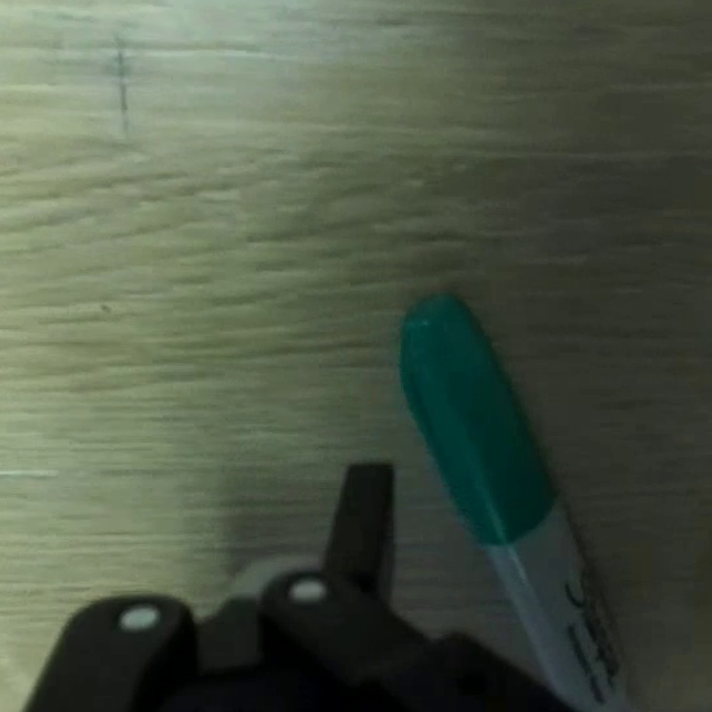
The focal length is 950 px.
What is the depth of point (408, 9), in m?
0.178
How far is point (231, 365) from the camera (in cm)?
19.9
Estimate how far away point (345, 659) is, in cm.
10.2
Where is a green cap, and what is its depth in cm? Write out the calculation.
Position in the image: (464, 404)
Edges: (415, 306), (525, 532)
Size in the image = √((525 − 415)² + (532 − 306)²) = 251 px
True size ≈ 5.3 cm
Depth = focal length × true size ÷ size in the image = 950 × 5.3 ÷ 251 = 20.1 cm
